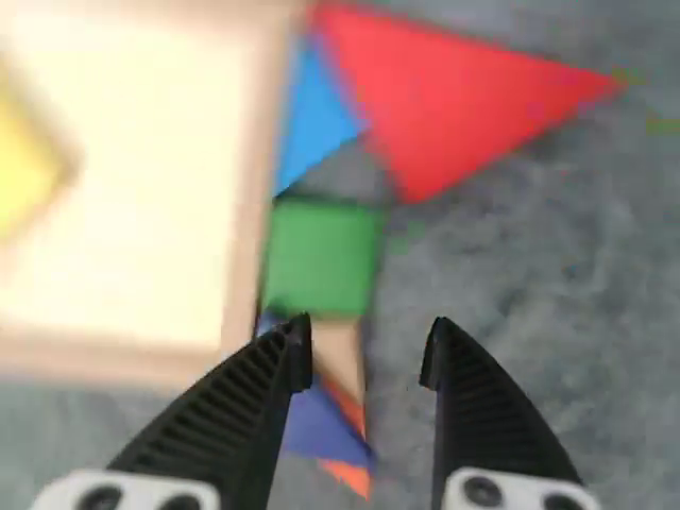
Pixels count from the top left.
Does the spot at pixel (352, 224) appear deeper in the image than the spot at pixel (322, 478)? no
the camera and the red triangle at (446, 89) more than 0.3m apart? no
Find the distance between the red triangle at (446, 89) and the green square at (320, 260). about 0.067m
Please verify whether the lens is less than 0.2m from the green square at (320, 260). yes
Quick sanity check: the spot at pixel (78, 261) more than 0.1m out from the camera? yes
